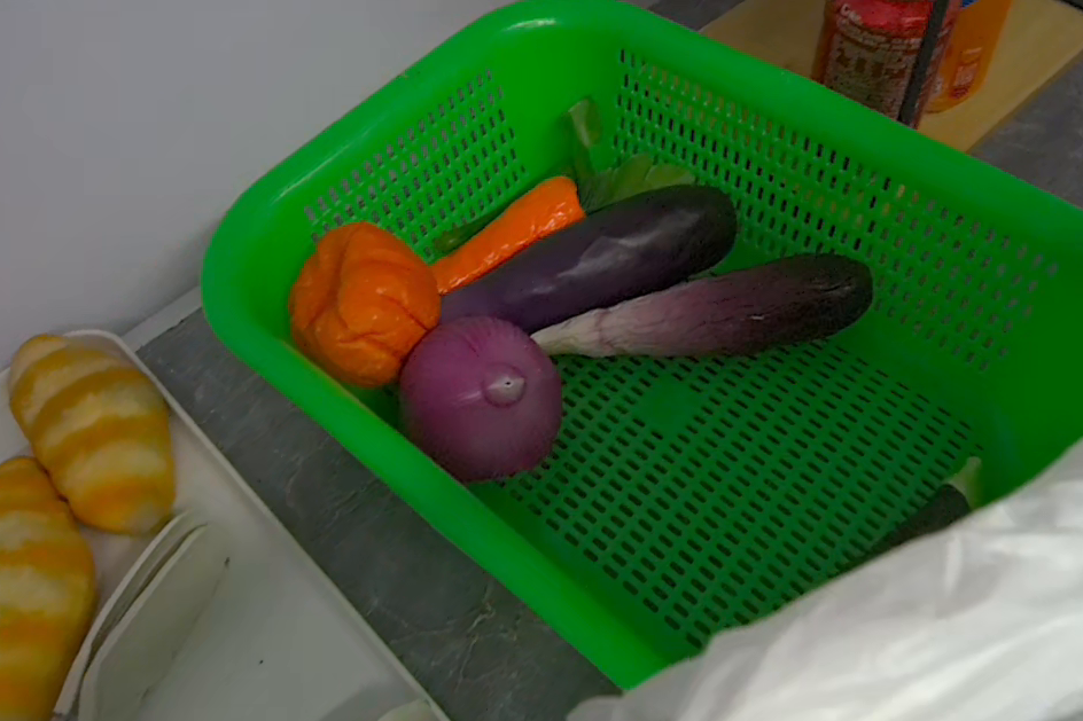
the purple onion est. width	6.9 cm
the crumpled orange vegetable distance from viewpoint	33.6 cm
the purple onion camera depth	33.3 cm
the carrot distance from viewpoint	41.6 cm
